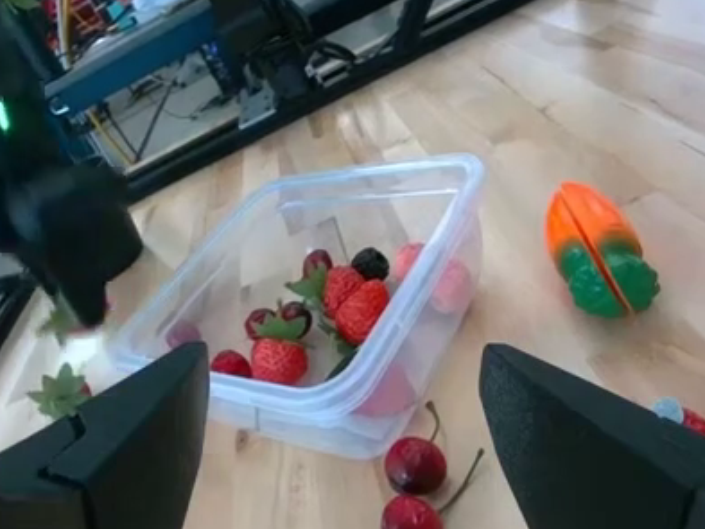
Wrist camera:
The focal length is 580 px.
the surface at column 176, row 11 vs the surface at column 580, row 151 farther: the surface at column 176, row 11
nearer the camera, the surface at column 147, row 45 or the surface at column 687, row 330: the surface at column 687, row 330
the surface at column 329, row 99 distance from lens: 69 centimeters
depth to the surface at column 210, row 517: 27 centimeters
